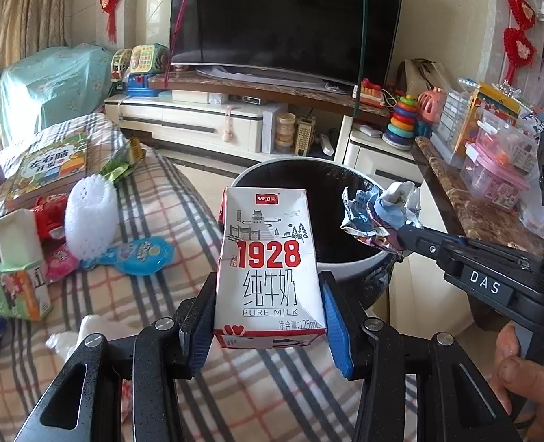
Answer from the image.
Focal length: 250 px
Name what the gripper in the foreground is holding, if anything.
The gripper is holding a white and red carton of pure milk labelled 1928.
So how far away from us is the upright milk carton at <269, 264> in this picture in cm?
11.1 cm
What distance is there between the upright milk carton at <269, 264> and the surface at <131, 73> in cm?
171.9 cm
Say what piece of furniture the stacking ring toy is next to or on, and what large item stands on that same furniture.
The stacking ring toy is on the low TV cabinet, which also has a large black television on it.
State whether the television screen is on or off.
The television screen is dark and appears to be off.
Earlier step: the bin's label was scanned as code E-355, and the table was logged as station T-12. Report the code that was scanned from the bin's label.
The code scanned from the bin's label was E-355.
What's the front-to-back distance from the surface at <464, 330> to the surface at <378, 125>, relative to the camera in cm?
63.5 cm
